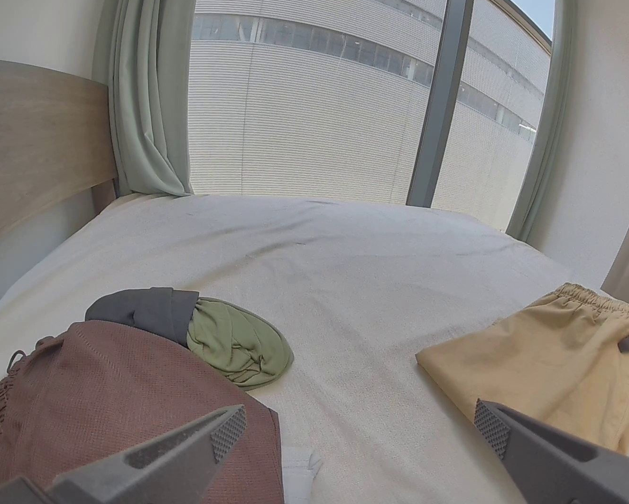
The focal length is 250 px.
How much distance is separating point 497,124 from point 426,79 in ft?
2.040

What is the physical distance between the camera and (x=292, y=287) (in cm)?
42.8

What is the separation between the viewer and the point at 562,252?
1.283m

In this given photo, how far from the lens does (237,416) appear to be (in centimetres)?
8.1

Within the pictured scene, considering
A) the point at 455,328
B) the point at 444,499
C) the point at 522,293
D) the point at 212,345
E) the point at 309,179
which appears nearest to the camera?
the point at 444,499

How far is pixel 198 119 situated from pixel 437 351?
1.233 meters

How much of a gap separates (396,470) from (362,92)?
1461 millimetres

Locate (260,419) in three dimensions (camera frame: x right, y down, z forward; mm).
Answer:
(-55, 151, 196)

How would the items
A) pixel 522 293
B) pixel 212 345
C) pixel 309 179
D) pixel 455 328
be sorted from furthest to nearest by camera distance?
pixel 309 179, pixel 522 293, pixel 455 328, pixel 212 345

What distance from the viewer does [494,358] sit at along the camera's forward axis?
0.232 metres

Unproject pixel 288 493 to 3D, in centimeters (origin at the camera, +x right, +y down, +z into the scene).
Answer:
(-2.8, 18.0, 13.5)

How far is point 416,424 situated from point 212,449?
8.99 inches

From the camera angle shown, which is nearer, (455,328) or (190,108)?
(455,328)

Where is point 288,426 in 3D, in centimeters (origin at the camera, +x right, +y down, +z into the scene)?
(-3.1, 16.6, 20.4)

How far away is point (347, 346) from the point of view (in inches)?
12.06

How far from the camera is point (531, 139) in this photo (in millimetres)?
1397

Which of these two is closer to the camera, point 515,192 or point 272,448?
point 272,448

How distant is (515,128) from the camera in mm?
1362

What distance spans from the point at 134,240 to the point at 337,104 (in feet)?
3.580

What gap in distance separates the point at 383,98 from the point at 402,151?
326 millimetres

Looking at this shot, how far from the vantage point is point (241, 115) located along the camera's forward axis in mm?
1082

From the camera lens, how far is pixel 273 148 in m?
1.179

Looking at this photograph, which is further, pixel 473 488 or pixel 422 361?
pixel 422 361
